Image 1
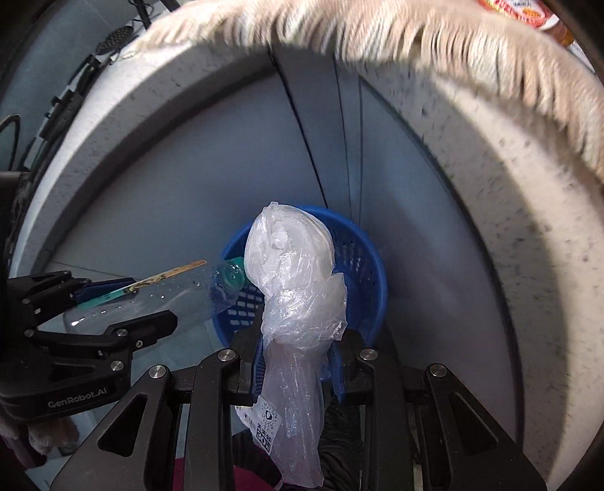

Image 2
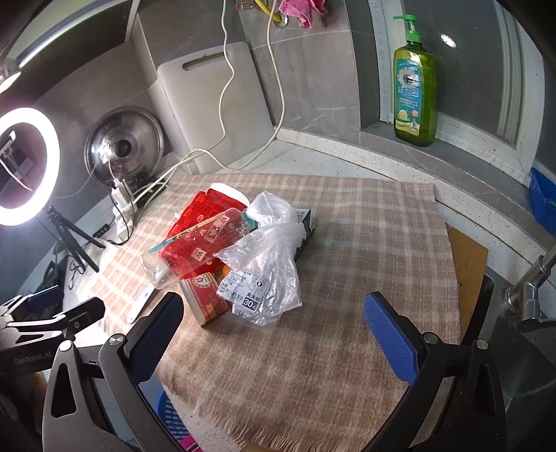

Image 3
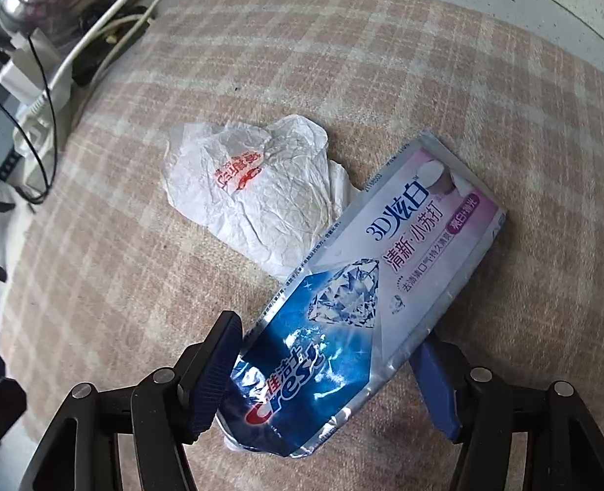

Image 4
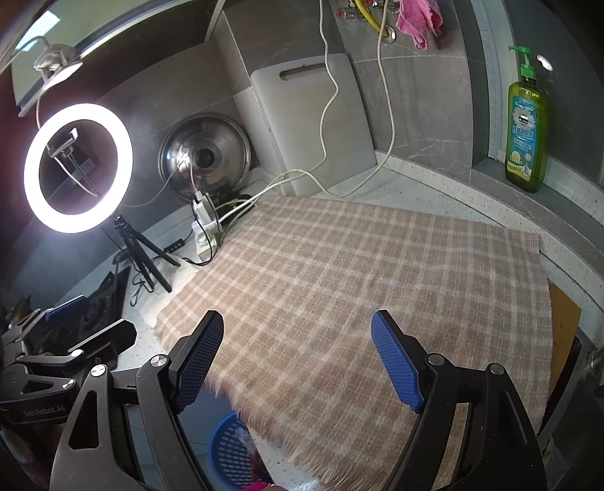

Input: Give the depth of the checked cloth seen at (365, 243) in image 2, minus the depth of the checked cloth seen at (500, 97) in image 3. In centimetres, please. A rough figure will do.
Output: 16
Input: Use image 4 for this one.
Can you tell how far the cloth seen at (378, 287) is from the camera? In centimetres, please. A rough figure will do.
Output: 33
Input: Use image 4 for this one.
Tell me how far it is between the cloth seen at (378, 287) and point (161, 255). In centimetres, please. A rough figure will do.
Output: 48
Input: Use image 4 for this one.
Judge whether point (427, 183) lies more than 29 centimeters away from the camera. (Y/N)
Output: Y.
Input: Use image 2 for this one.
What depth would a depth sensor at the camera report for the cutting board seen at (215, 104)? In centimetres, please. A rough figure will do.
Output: 49
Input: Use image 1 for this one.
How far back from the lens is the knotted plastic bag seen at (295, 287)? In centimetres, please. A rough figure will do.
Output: 10
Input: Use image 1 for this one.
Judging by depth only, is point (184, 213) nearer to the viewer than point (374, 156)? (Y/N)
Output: N.
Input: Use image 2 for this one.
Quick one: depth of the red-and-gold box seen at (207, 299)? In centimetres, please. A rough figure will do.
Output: 23
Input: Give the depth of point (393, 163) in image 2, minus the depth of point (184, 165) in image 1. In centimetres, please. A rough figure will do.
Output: 17
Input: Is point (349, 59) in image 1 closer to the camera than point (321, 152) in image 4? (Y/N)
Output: Y.
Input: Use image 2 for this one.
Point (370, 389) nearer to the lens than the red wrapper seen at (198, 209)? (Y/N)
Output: Y.
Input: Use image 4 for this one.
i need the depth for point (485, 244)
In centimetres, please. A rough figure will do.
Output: 31
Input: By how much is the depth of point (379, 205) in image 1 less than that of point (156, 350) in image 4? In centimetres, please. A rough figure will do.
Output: 10
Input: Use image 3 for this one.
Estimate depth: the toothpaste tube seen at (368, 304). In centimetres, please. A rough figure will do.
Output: 10
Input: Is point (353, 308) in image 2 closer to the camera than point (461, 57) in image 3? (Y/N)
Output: N.
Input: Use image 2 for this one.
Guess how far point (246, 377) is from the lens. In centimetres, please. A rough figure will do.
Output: 19
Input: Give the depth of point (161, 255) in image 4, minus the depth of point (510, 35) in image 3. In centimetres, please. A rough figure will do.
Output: 35
